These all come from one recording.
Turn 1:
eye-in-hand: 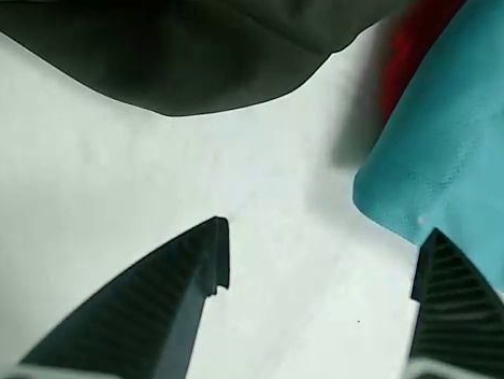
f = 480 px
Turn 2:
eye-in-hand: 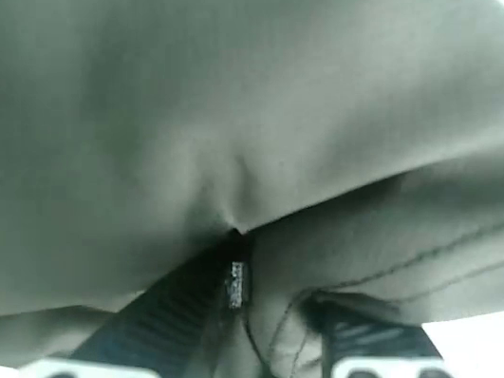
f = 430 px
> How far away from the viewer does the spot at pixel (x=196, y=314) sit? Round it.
about 10 centimetres
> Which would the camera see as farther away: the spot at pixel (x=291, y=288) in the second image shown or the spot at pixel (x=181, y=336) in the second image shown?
the spot at pixel (x=291, y=288) in the second image shown
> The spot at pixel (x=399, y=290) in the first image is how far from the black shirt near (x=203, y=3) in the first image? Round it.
about 16 centimetres
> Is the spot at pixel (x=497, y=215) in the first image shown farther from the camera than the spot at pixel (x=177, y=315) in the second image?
yes
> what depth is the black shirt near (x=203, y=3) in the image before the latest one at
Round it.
about 18 centimetres
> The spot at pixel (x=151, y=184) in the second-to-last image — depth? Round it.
about 21 centimetres
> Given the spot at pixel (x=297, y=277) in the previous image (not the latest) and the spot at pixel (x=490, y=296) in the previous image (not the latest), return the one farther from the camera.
the spot at pixel (x=297, y=277) in the previous image (not the latest)
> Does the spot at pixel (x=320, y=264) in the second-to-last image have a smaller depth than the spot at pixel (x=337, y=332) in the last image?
no
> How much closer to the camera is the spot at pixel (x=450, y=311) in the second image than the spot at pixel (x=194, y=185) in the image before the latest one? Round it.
12 centimetres
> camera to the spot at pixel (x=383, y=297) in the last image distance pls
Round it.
about 10 centimetres
